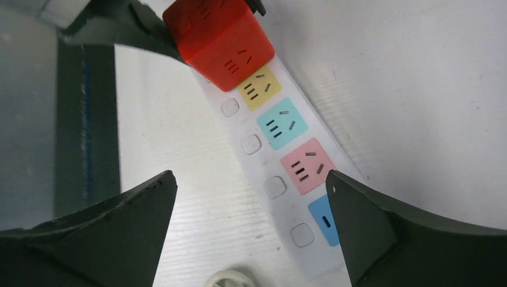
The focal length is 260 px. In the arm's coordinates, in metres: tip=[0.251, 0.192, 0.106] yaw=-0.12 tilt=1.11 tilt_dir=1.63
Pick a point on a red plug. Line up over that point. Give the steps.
Red plug: at (218, 39)
Where the gripper would land: (280, 182)
Gap right in the image: about -0.026 m
Gap up in the image: about 0.097 m
Image right, in the arm's axes = (cos(yaw), sin(yaw)) = (cos(-0.12), sin(-0.12)) = (0.993, -0.120)
Image up, in the arm's axes = (-sin(yaw), cos(yaw)) = (0.120, 0.993)
Move = gap right * image right + gap up * image up = -0.026 * (0.993, -0.120) + 0.097 * (0.120, 0.993) = (-0.014, 0.099) m
Target = tip + move = (0.251, 0.192) + (-0.014, 0.099) = (0.237, 0.291) m
Distance to move = sqrt((-0.014)^2 + 0.099^2) = 0.100 m
Lined up before the move (within 0.02 m)? 0.100 >= 0.02, so no
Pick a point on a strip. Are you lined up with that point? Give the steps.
Strip: at (269, 150)
Where the gripper would land: (280, 182)
Gap right in the image: about -0.008 m
Gap up in the image: about 0.026 m
Image right, in the arm's axes = (cos(yaw), sin(yaw)) = (cos(-0.12), sin(-0.12)) = (0.993, -0.120)
Image up, in the arm's axes = (-sin(yaw), cos(yaw)) = (0.120, 0.993)
Move = gap right * image right + gap up * image up = -0.008 * (0.993, -0.120) + 0.026 * (0.120, 0.993) = (-0.005, 0.027) m
Target = tip + move = (0.251, 0.192) + (-0.005, 0.027) = (0.246, 0.219) m
Distance to move = sqrt((-0.005)^2 + 0.027^2) = 0.027 m
Lined up (within 0.02 m)? 0.027 >= 0.02, so no
